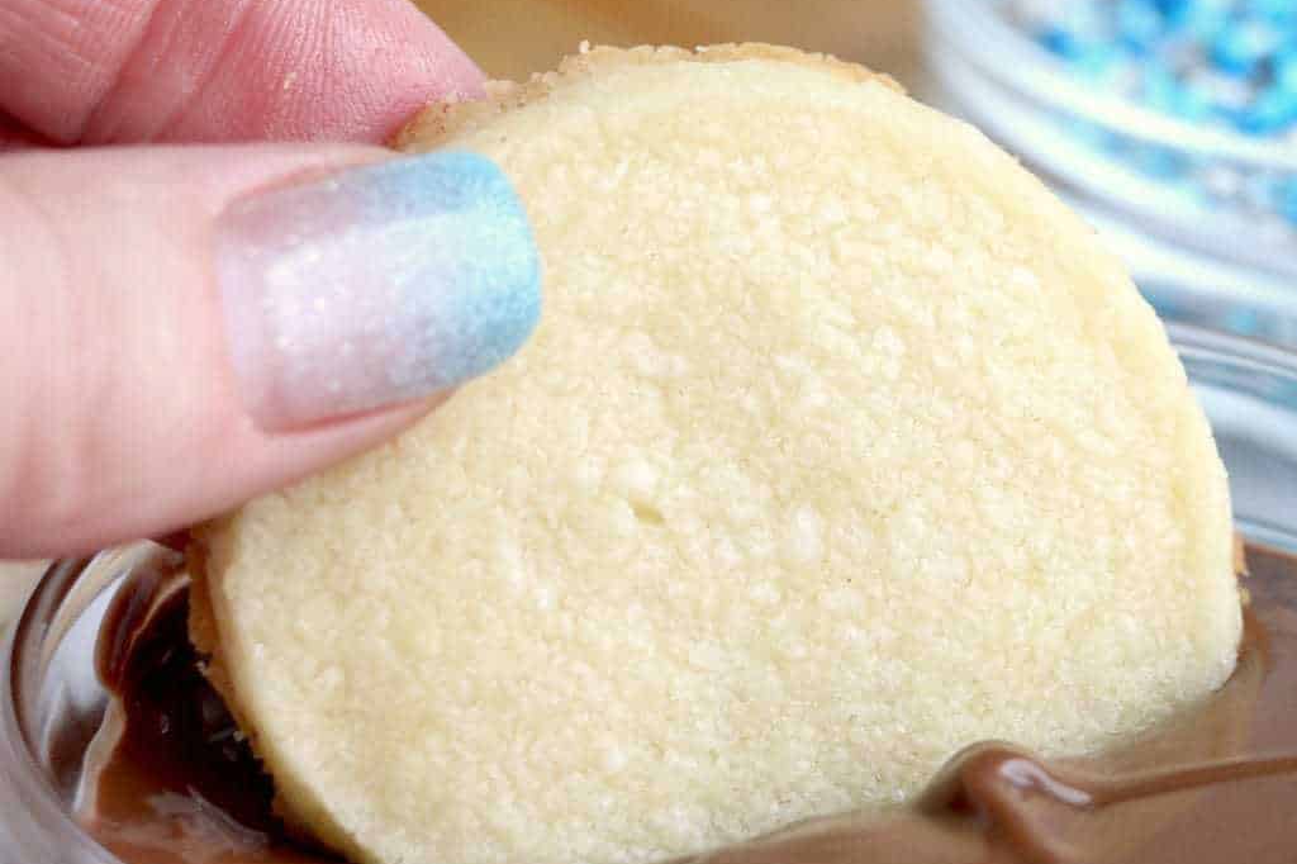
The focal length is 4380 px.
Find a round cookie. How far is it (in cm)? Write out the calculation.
Position in the image: (737, 499)
Opposite edges: (250, 721), (1143, 307)
Apparent size = sqrt((1143 - 250)^2 + (721 - 307)^2) = 984 px
True size: about 5.1 cm
Depth = focal length * true size / apparent size = 4380 * 5.1 / 984 = 22.7 cm
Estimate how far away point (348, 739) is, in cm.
22.2
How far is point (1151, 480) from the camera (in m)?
0.23
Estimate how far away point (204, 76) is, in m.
0.28
